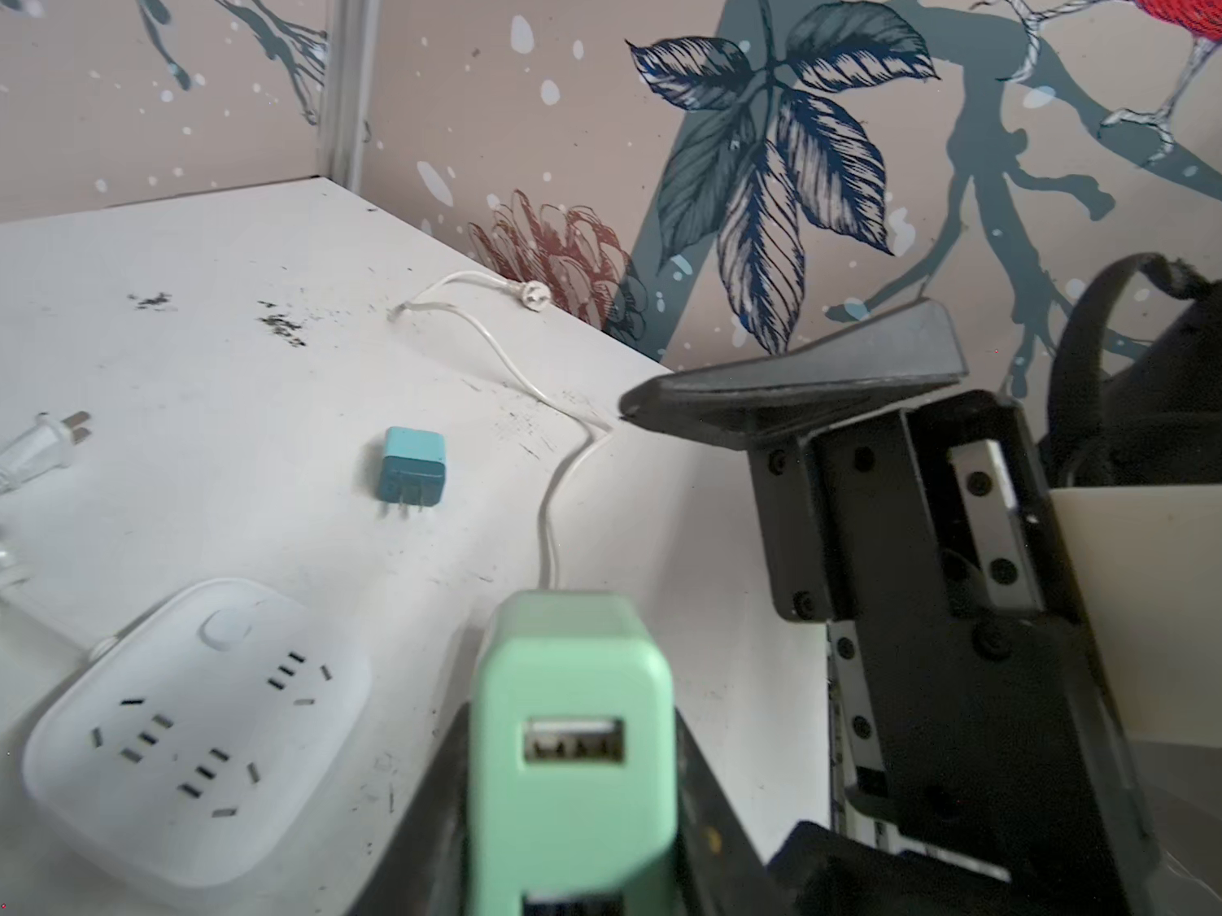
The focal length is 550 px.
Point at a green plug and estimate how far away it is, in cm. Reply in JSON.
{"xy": [569, 752], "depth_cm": 6.7}
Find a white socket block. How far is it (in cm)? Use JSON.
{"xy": [193, 734], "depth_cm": 20.7}
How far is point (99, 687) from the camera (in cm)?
20.8
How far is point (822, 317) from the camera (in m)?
0.615
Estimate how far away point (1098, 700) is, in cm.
11.6
